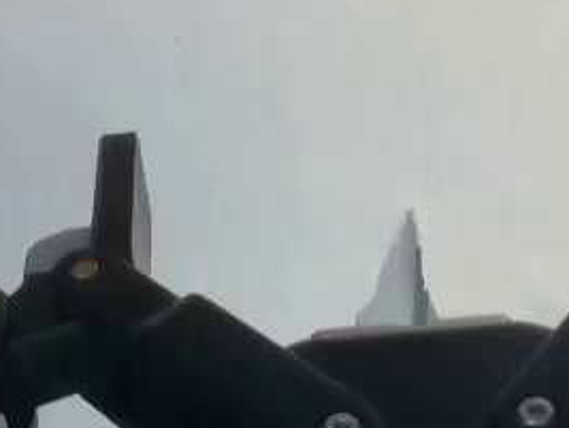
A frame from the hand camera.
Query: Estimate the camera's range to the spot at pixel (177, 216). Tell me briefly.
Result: 69.3 cm, roughly.
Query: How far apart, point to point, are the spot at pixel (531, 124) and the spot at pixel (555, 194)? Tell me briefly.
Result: Best guess: 5.1 cm.
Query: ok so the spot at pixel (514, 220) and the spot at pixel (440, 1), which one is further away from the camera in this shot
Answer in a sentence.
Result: The spot at pixel (514, 220) is more distant.
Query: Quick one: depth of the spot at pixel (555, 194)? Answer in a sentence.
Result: I'd say 69.1 cm.
